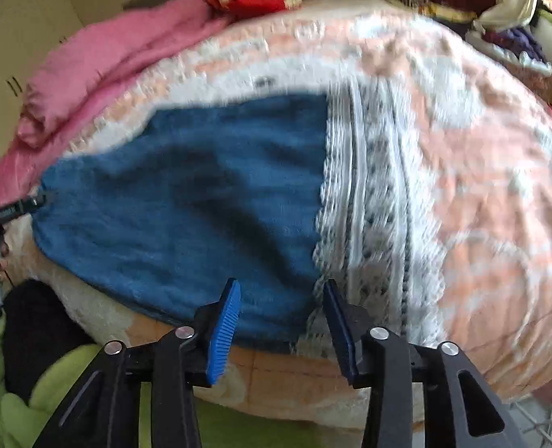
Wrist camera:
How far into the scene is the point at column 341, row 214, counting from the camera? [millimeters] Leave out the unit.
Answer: 138
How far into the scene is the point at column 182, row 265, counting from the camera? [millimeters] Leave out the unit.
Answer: 162
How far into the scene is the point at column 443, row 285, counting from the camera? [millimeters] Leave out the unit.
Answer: 111
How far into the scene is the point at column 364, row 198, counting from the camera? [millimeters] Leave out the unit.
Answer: 139
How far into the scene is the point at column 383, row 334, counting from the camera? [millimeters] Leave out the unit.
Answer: 70
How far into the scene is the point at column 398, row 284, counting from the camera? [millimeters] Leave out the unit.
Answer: 112
